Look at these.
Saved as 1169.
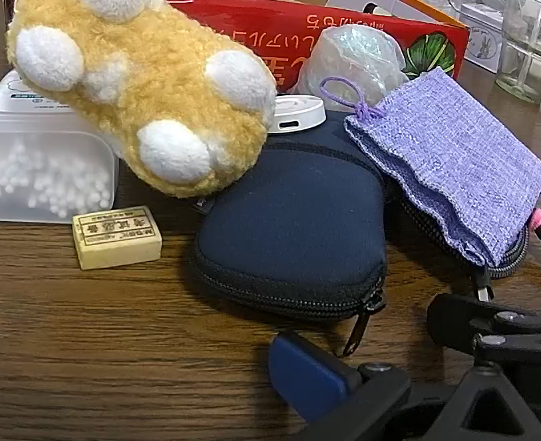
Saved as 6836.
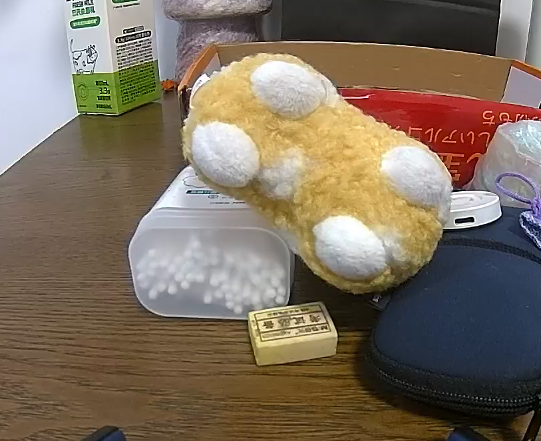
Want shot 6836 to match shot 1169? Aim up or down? down
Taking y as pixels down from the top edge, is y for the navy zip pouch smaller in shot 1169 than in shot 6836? yes
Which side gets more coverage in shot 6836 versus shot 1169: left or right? left
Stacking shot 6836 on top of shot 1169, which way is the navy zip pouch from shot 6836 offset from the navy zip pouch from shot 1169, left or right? right
